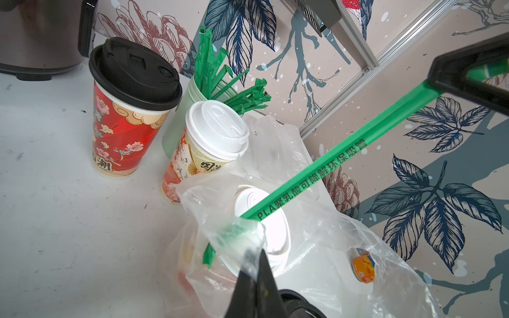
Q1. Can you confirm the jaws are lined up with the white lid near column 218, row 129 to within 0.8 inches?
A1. no

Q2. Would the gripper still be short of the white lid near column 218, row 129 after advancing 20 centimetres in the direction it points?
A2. no

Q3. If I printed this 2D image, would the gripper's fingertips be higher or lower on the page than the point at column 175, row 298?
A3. higher

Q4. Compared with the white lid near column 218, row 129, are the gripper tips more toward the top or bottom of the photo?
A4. bottom

